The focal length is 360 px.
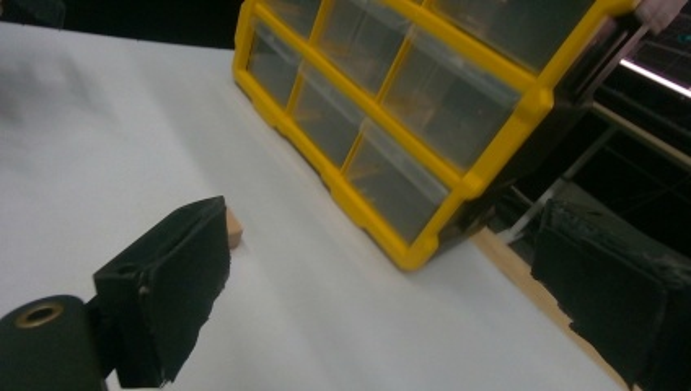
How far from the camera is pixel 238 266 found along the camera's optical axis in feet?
0.97

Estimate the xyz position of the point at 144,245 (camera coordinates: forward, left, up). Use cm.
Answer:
(6.9, 3.9, -1.0)

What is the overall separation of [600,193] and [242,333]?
163.7 centimetres

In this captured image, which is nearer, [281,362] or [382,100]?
[281,362]

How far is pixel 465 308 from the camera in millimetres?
361

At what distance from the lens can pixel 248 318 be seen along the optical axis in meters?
0.27

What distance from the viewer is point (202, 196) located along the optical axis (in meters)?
0.34

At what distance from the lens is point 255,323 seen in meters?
0.26

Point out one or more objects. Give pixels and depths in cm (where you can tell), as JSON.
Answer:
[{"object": "block", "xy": [233, 227]}, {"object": "organizer", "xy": [408, 105], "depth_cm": 33.1}]

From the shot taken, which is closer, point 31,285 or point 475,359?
point 31,285

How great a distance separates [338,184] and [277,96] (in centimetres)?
16.3

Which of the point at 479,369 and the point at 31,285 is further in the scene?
the point at 479,369

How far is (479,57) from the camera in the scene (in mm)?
272

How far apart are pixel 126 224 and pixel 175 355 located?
261 millimetres

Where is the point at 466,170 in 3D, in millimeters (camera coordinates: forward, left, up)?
(300, -103, 21)

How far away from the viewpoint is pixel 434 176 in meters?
0.32

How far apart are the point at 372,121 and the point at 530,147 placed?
14.7cm

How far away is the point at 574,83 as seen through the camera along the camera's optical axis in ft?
0.85
